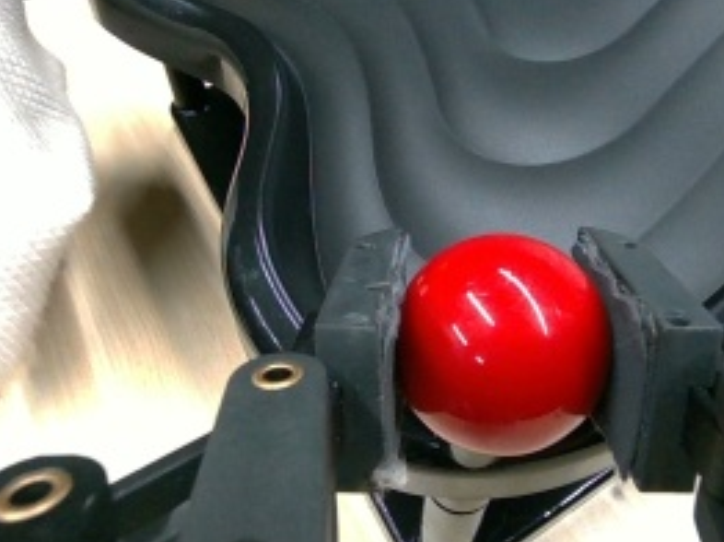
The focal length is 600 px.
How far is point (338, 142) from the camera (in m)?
0.16
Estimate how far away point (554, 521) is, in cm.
19.8
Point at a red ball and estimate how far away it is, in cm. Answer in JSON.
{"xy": [504, 338], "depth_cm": 6.9}
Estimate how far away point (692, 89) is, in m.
0.13
